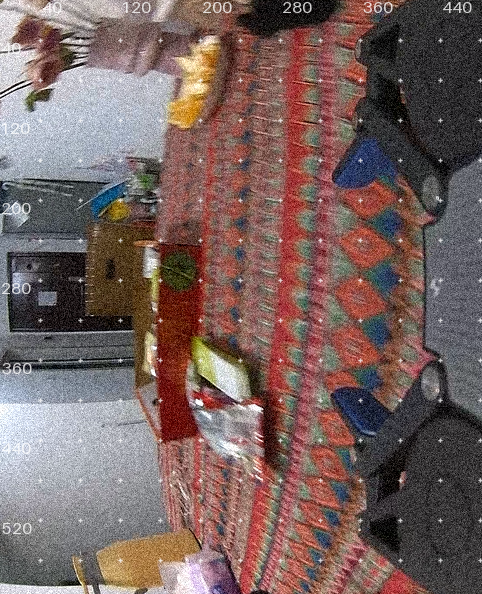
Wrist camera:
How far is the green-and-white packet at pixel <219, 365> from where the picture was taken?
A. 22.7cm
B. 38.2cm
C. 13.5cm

B

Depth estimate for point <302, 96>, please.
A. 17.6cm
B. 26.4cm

B

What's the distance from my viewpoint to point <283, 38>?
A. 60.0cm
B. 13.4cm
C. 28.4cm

C

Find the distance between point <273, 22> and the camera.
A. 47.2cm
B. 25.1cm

B

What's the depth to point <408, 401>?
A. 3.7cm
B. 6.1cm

B

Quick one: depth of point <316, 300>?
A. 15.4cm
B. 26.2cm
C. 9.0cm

B

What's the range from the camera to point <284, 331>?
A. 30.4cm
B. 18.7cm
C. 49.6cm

A

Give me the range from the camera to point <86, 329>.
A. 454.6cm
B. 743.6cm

A

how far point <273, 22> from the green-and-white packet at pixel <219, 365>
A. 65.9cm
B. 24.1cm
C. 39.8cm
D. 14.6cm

C

